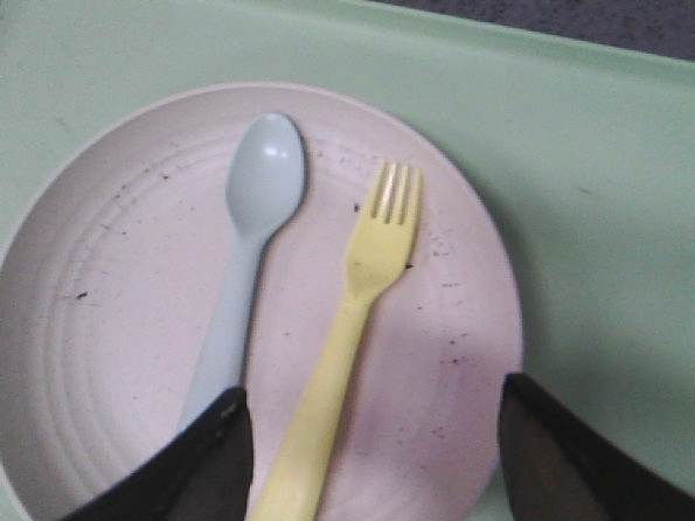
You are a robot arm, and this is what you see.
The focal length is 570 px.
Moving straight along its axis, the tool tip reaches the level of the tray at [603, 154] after 15.1 centimetres.
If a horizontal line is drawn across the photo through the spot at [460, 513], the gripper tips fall above it.
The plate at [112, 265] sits 17.3 centimetres from the gripper's fingertips.
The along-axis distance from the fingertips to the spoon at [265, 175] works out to 14.5 centimetres.
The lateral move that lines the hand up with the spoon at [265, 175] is 4.9 centimetres to the left.
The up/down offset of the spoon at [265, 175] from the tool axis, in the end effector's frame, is 2.1 centimetres up.
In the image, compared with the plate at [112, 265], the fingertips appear lower.
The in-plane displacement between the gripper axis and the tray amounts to 9.5 centimetres to the right and 2.9 centimetres up.
